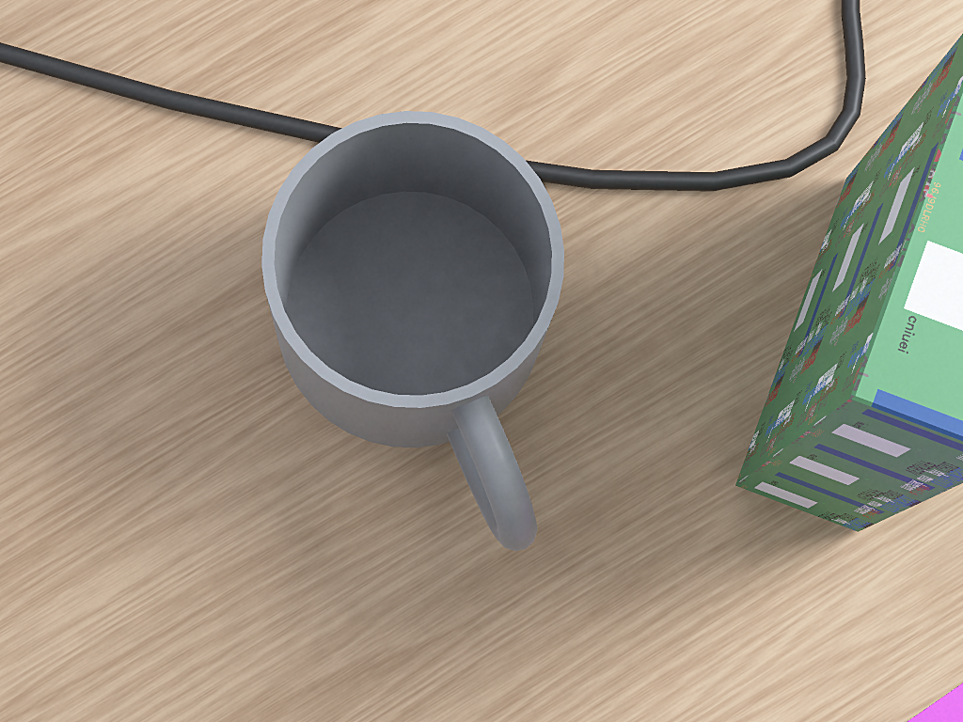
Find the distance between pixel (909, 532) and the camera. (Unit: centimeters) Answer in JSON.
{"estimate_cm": 68.1}
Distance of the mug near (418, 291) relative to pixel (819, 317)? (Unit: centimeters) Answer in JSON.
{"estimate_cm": 11.5}
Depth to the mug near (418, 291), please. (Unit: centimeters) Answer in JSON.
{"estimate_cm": 68.2}
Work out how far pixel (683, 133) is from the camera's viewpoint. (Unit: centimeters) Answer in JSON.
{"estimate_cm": 69.6}
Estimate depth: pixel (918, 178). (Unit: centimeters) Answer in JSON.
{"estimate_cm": 53.6}
